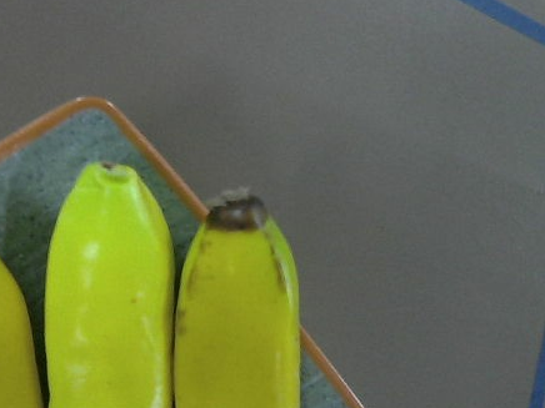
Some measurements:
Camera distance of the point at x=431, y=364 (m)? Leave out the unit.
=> 0.29
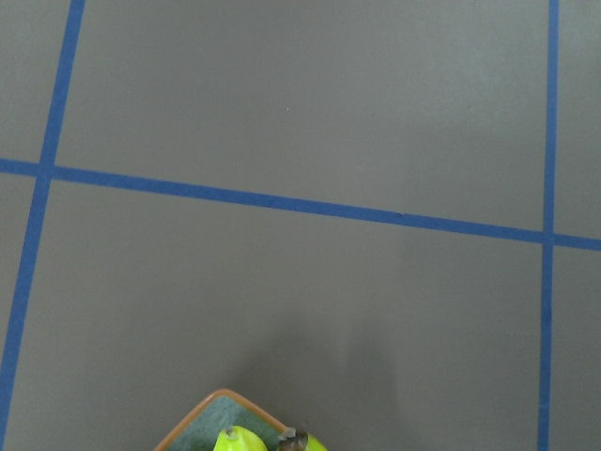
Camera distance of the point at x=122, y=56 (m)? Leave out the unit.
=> 0.33
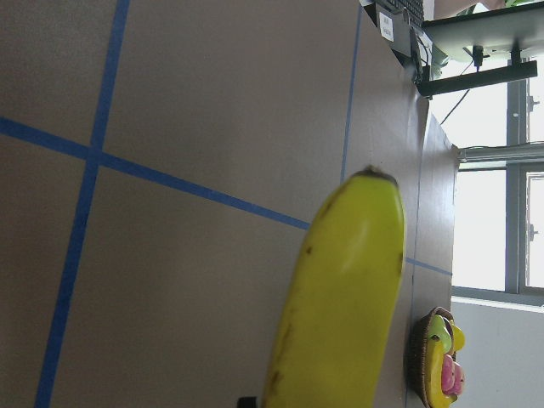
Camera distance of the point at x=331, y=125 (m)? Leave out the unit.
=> 0.58
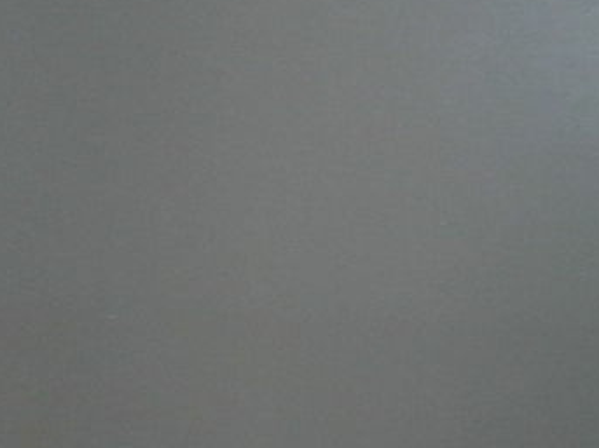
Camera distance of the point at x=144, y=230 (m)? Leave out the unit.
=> 0.34
